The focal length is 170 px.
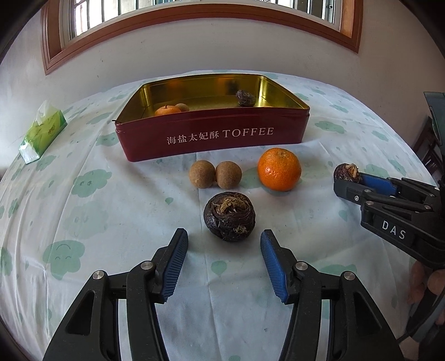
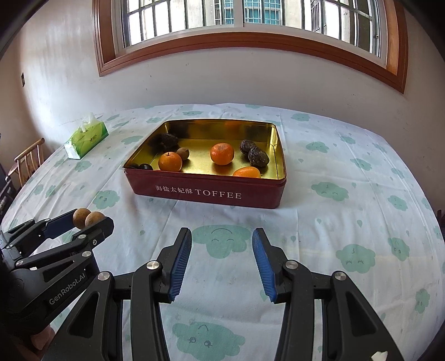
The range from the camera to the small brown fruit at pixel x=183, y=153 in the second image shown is twelve inches.
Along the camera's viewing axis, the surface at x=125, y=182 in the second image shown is eleven inches out.
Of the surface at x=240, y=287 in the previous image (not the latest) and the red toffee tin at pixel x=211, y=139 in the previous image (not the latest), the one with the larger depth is the red toffee tin at pixel x=211, y=139 in the previous image (not the latest).
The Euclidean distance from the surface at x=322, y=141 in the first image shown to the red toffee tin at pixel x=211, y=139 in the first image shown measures seven inches.
